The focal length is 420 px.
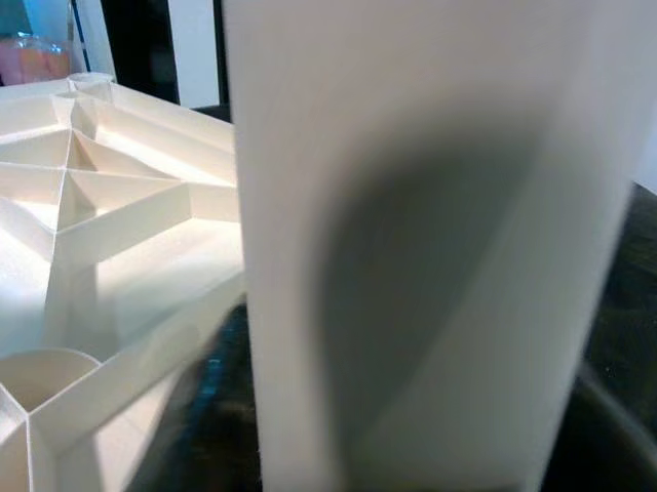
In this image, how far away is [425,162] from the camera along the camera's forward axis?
0.136 ft

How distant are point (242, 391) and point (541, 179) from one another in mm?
50

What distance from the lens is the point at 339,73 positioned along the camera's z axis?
0.039m

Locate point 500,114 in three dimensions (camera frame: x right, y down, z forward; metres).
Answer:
(0.017, -0.013, 0.041)

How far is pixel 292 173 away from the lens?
4.4cm

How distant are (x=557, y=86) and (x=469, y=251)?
1.9 cm

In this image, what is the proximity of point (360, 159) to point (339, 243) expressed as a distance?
0.010m

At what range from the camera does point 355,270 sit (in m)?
0.046

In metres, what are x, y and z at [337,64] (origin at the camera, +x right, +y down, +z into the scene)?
(0.001, -0.017, 0.039)

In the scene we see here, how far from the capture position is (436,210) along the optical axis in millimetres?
43

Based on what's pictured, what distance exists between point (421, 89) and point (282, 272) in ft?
0.084

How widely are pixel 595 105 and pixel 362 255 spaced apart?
0.032 m

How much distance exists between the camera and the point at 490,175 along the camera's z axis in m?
0.042

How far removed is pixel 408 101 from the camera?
0.039 m

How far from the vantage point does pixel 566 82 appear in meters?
0.043

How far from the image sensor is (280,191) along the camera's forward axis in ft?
0.147

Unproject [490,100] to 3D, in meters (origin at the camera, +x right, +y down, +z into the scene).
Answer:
(0.015, -0.014, 0.040)
